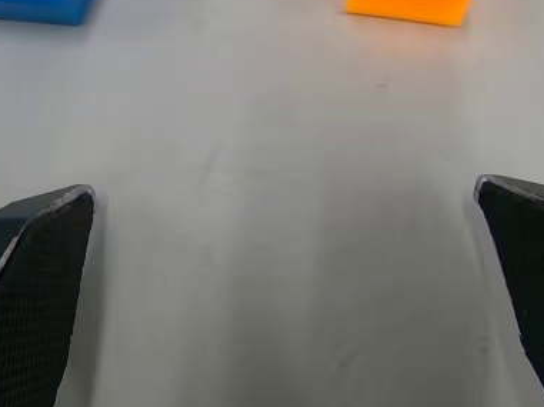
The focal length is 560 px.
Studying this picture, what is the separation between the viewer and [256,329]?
0.339 ft

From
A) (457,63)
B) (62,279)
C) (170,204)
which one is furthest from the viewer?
(457,63)

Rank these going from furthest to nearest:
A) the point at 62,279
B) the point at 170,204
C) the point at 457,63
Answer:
the point at 457,63
the point at 170,204
the point at 62,279

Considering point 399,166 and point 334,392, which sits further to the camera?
point 399,166

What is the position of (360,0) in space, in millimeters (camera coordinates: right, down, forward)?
(21, -49, 134)

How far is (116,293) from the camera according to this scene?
10.2 centimetres

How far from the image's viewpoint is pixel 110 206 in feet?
0.356

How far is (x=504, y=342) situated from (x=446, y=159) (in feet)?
0.129

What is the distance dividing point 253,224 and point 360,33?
0.193 feet

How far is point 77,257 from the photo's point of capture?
8.4 cm

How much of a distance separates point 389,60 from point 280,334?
0.071 metres

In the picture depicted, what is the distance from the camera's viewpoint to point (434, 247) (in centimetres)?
11.2

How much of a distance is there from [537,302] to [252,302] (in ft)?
0.155

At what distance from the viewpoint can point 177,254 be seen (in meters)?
0.107

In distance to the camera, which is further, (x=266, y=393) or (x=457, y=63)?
(x=457, y=63)

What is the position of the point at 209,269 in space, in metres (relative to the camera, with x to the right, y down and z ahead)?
(-0.012, 0.012, 0.107)

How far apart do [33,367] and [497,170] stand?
98 mm

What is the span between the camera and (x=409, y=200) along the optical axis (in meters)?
0.117

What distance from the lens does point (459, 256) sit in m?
0.111

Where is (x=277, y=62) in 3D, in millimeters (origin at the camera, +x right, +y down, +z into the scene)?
(1, -34, 131)

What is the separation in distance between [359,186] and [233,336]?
0.040m

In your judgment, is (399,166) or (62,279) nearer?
(62,279)

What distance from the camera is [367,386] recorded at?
3.95 inches
